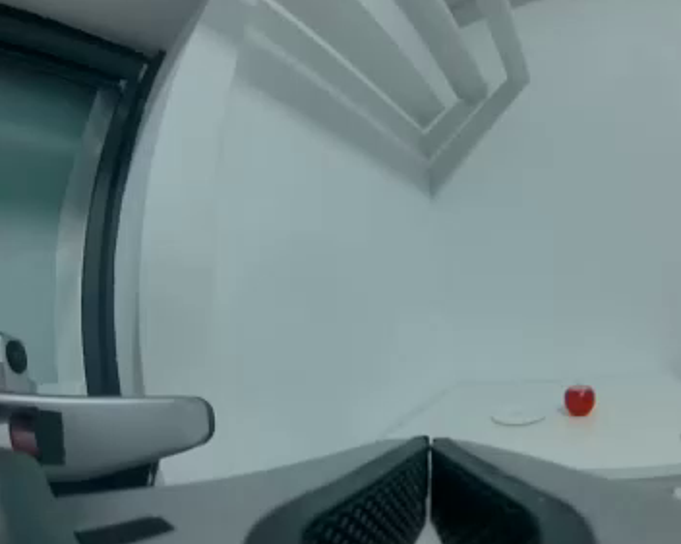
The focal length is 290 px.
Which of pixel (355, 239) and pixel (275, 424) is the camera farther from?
pixel (355, 239)
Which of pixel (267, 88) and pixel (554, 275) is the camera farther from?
pixel (554, 275)
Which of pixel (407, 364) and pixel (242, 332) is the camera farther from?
pixel (407, 364)
